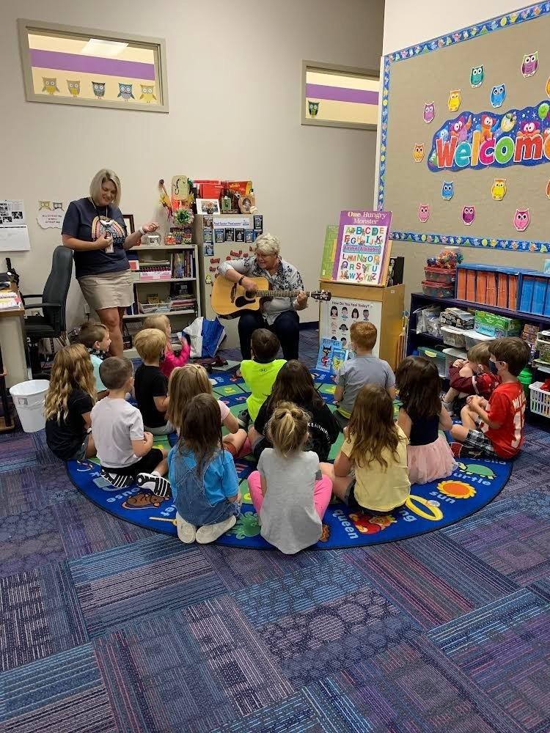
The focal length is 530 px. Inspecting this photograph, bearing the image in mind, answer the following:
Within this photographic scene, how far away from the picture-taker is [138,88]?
17.4 feet

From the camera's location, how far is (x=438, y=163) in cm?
460

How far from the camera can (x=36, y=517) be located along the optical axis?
2656 millimetres

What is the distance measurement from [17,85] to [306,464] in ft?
14.8

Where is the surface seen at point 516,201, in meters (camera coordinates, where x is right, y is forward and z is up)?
(1.83, 4.04, 1.26)

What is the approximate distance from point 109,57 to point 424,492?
4.93m

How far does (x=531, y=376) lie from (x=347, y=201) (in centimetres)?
372

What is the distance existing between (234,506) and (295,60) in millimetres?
5365

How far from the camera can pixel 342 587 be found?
7.09ft

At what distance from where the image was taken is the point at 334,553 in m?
2.36

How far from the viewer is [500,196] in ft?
13.6

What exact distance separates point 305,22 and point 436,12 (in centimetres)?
199

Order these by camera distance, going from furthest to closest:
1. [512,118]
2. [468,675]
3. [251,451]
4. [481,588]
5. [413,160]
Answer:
[413,160]
[512,118]
[251,451]
[481,588]
[468,675]

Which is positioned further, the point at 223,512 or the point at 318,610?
the point at 223,512

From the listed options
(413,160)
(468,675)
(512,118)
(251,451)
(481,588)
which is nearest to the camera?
(468,675)

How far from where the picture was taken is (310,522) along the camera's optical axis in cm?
233

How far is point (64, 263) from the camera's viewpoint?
13.9 ft

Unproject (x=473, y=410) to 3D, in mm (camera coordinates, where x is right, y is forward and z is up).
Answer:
(1257, 3373, -277)

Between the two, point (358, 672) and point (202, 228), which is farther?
point (202, 228)

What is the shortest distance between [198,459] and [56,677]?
35.8 inches

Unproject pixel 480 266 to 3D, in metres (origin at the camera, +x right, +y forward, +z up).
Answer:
(1.62, 4.19, 0.79)

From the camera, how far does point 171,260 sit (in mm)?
5535
